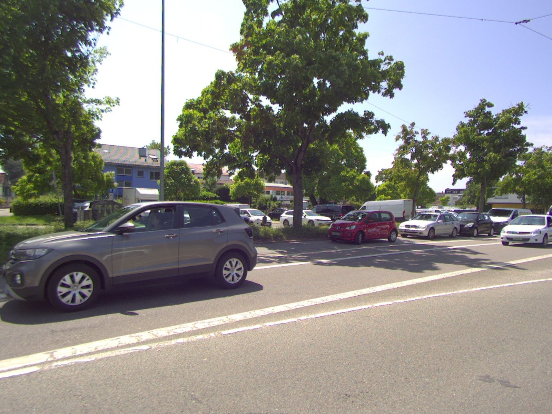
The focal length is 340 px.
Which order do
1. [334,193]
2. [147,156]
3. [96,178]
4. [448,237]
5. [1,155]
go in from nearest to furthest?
[1,155], [448,237], [96,178], [334,193], [147,156]

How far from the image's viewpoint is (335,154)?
48.4m

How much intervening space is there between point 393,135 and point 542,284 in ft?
60.0

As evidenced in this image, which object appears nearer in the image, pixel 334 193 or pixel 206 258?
pixel 206 258

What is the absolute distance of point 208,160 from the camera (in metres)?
19.9

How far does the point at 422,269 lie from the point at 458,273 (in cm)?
73

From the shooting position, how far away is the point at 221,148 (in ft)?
68.6

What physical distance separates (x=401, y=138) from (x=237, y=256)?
20.4 metres

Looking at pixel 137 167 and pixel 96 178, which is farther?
pixel 137 167

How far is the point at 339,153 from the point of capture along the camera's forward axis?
4865 cm

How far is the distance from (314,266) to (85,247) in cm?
528

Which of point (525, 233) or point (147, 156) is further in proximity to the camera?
point (147, 156)

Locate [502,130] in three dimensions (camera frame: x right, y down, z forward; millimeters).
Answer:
(17364, -5601, 27117)

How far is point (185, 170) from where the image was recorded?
1536 inches

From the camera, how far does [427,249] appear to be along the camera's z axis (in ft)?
41.4

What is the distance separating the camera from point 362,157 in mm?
51478

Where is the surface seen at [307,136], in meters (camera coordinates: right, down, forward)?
(1.51, -3.30, 16.73)

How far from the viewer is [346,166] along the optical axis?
47.7 m

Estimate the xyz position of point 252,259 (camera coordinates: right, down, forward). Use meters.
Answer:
(-0.44, 0.97, 6.40)

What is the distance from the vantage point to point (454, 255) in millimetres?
10934

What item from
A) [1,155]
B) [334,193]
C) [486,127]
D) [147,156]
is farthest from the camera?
[147,156]

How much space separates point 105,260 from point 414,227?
17349 millimetres

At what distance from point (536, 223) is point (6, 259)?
20.1m
